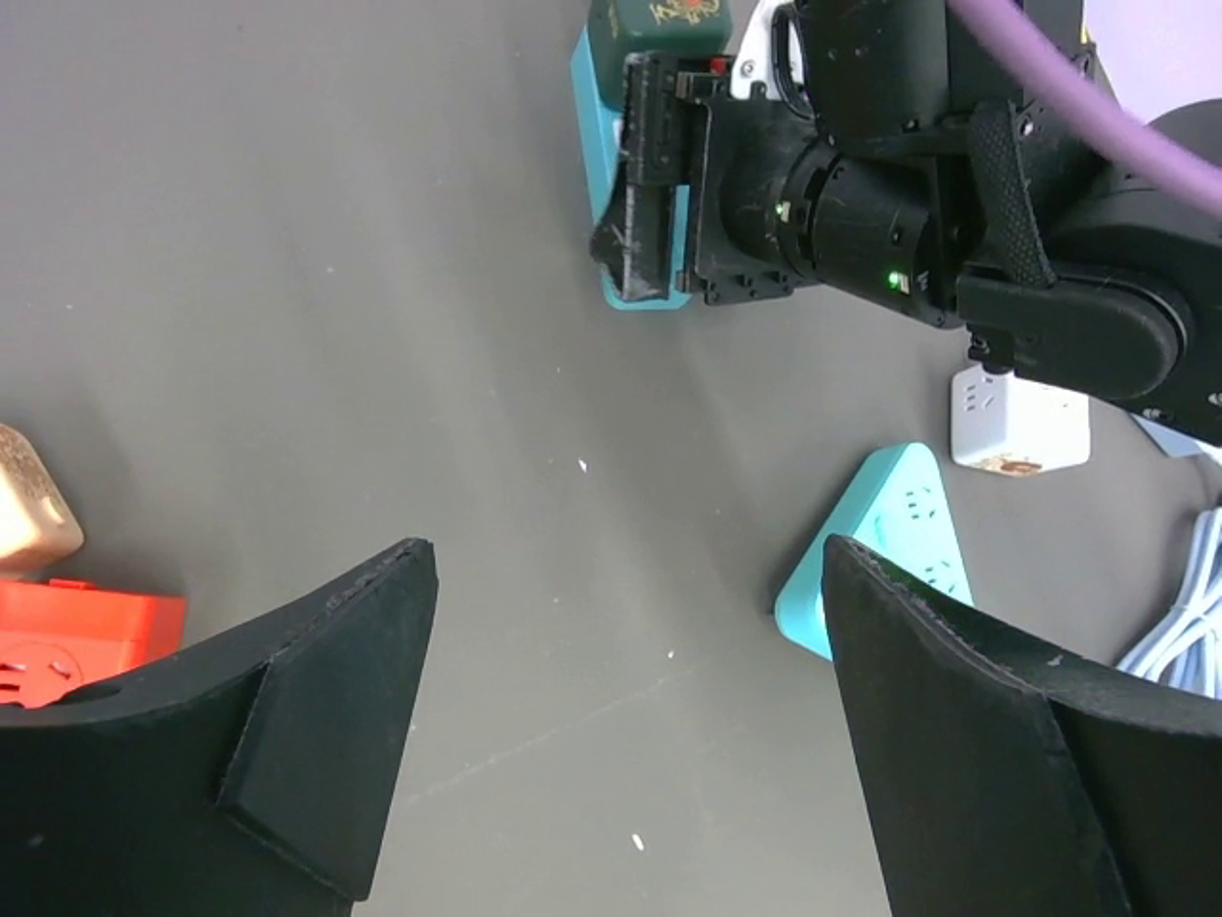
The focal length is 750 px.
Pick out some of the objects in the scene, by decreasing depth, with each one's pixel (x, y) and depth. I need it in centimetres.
- teal triangular block: [896, 503]; 39.7 cm
- white plastic block: [39, 528]; 26.9 cm
- red plastic block: [58, 637]; 25.4 cm

